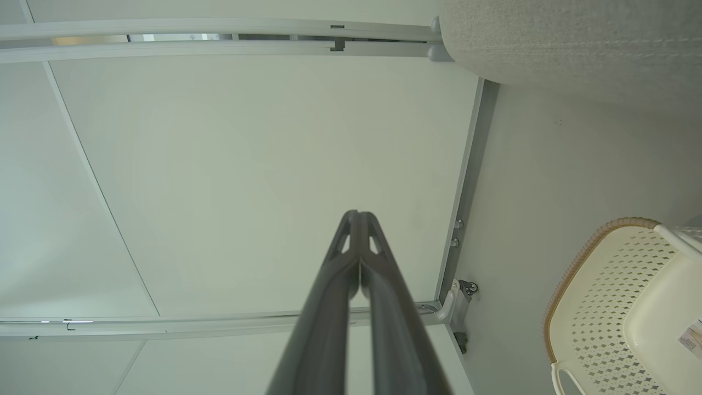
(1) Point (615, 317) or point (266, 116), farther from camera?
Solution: Point (266, 116)
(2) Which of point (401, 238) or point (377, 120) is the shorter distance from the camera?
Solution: Point (377, 120)
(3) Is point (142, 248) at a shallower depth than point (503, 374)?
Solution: No
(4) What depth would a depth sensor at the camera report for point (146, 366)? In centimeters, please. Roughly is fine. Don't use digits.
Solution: Ninety-three centimetres
